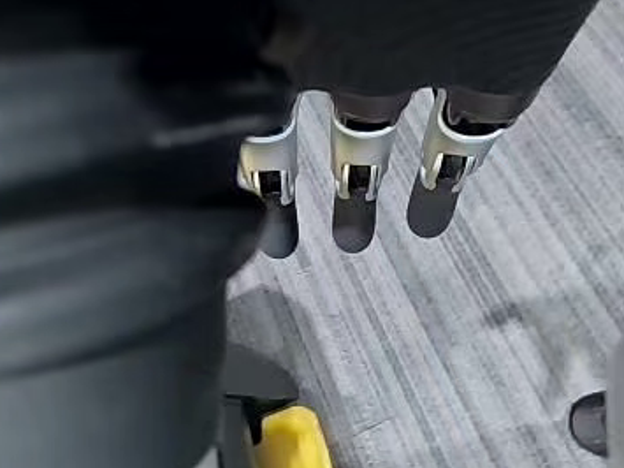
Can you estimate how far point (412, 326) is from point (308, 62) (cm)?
about 55.7 centimetres
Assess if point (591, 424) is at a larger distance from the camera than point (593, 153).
no
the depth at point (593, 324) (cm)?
about 53.5 centimetres
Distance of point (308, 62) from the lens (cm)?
about 7.7 centimetres
